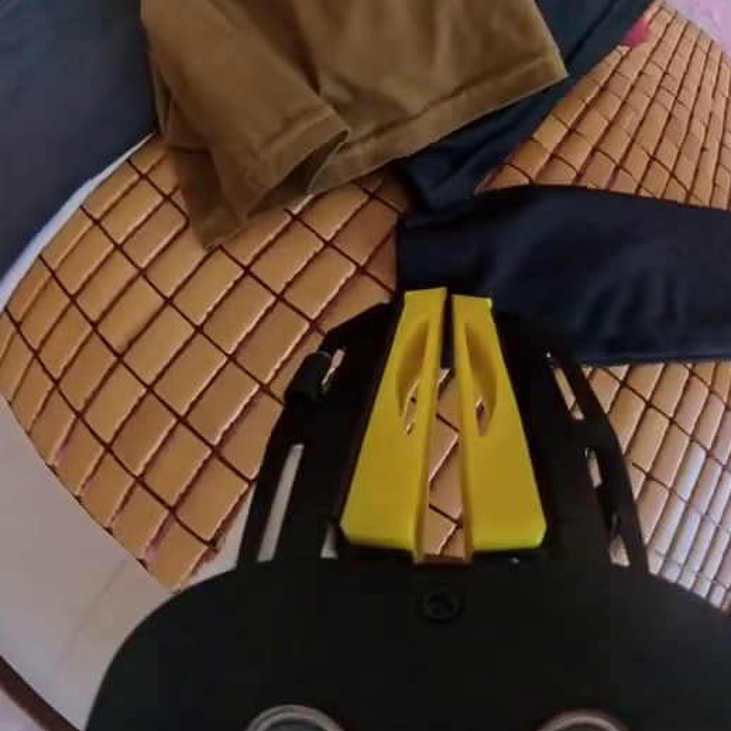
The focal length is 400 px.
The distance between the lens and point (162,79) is 179 mm.
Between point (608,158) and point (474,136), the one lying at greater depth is point (608,158).
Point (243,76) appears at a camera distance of 155 mm.
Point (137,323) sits 204 mm from the camera.
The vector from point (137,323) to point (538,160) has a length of 276 mm.
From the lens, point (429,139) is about 184 mm away.
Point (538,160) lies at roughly 232 mm from the camera.
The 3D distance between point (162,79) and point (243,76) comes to 69 mm.
